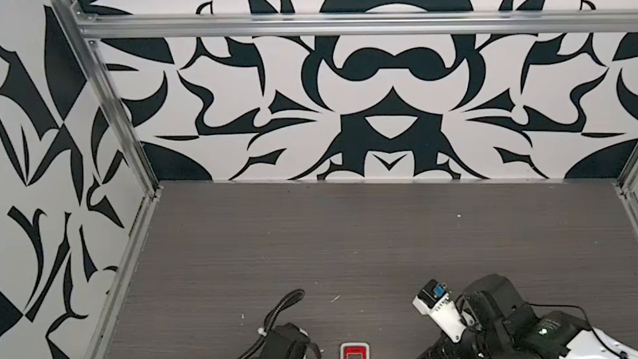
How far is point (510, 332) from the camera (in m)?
0.648
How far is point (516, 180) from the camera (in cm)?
125.5
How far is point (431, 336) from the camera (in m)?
0.759
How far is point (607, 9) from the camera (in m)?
0.949
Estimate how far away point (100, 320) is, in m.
1.049
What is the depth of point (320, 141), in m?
1.185
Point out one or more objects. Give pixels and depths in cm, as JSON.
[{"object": "aluminium frame rail", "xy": [371, 24], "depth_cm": 96.8}]
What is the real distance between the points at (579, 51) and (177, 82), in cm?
82.8
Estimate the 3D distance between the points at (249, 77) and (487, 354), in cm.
73.6
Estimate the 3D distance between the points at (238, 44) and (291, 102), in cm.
16.4
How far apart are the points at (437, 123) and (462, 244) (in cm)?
28.2
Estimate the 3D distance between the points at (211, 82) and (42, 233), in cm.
43.4
